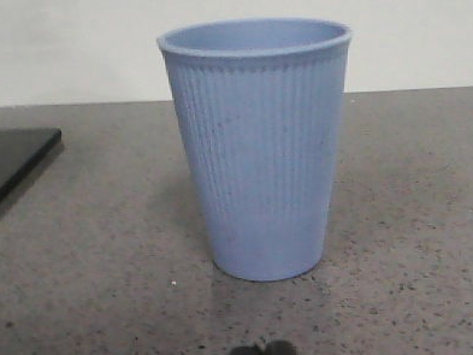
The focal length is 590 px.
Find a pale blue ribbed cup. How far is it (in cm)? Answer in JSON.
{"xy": [256, 84], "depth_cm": 22.0}
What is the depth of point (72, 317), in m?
0.256
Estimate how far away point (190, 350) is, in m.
0.233
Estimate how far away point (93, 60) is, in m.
0.555
